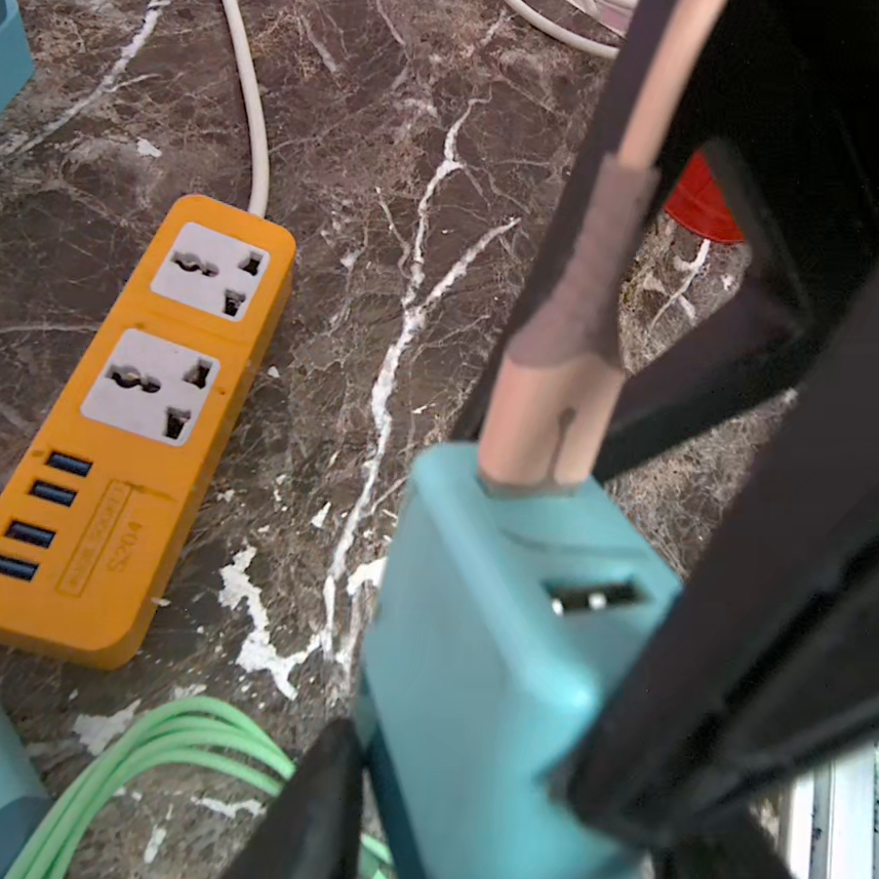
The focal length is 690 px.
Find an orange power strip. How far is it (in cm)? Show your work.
Location: (122, 439)
Endpoints: (29, 650), (227, 205)
Apparent size = √((227 - 29)² + (650 - 205)²) = 487 px
Real size ≈ 16.0 cm
Depth = focal length × real size / apparent size = 690 × 16.0 / 487 = 22.7 cm
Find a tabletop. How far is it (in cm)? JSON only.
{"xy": [399, 70], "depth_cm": 40.2}
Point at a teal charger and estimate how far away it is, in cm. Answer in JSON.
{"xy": [480, 705], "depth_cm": 6.8}
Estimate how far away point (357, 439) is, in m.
0.29
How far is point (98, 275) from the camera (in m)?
0.28
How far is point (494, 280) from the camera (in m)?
0.35
